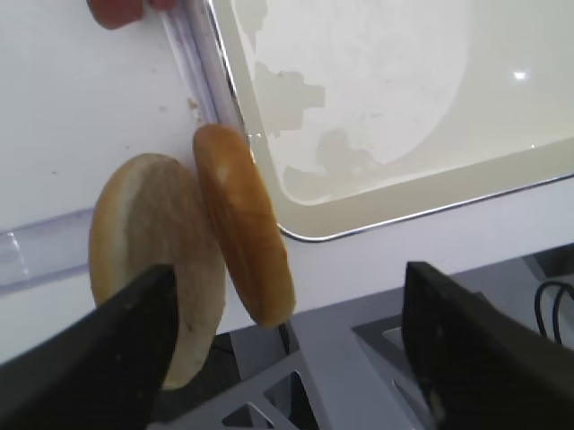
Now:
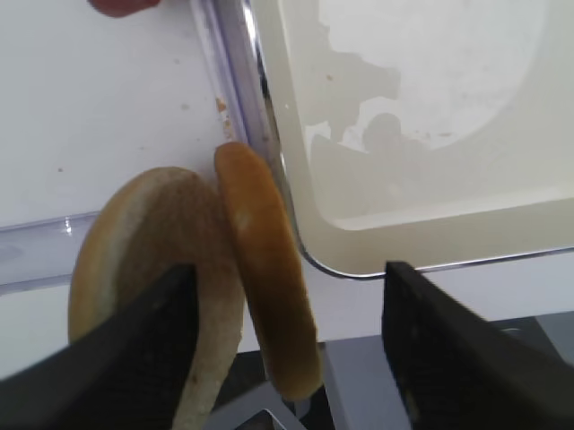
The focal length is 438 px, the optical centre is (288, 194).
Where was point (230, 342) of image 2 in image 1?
[215, 306]
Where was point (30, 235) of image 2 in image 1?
[26, 235]
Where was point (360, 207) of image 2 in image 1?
[316, 184]
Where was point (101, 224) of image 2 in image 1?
[109, 191]
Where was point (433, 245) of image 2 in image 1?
[379, 208]
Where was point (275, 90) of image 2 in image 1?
[238, 87]
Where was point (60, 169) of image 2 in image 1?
[54, 172]
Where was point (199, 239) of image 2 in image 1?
[185, 212]
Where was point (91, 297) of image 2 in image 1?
[108, 244]
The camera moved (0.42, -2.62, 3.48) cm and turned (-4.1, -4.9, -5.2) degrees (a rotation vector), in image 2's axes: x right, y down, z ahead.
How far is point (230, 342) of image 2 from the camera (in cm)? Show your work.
In image 1: (215, 306)
Lens distortion: small
Without the rotation = (215, 306) rotated by (4.1, 4.9, 5.2) degrees = (246, 267)
Parallax in y = 267 - 342 = -75 px
Pixels from centre = 267 - 194 = 73 px
Depth = (focal length × move down - pixels from centre × move ahead) / parallax = (438 × (-2.62) - 73 × 3.48) / (-75) = (-1147.56 - 254.04) / (-75) = -1401.6 / (-75) = 18.7 cm
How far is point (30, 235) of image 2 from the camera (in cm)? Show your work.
In image 1: (26, 235)
Lens distortion: small
Without the rotation = (26, 235) rotated by (4.1, 4.9, 5.2) degrees = (74, 181)
Parallax in y = 181 - 235 = -54 px
Pixels from centre = 181 - 194 = -13 px
Depth = (focal length × move down - pixels from centre × move ahead) / parallax = (438 × (-2.62) - (-13) × 3.48) / (-54) = (-1147.56 - (-45.24)) / (-54) = -1102.32 / (-54) = 20.4 cm
